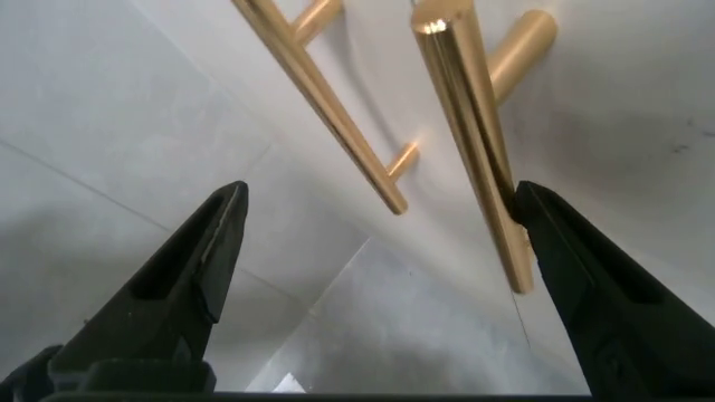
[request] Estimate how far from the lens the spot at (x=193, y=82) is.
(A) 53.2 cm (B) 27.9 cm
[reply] A
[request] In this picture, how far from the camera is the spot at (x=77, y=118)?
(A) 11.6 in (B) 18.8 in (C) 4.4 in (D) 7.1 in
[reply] B
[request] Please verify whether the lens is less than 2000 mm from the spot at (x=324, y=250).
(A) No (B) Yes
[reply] B
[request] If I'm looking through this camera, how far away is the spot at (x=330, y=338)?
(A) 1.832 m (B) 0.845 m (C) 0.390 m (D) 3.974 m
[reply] B
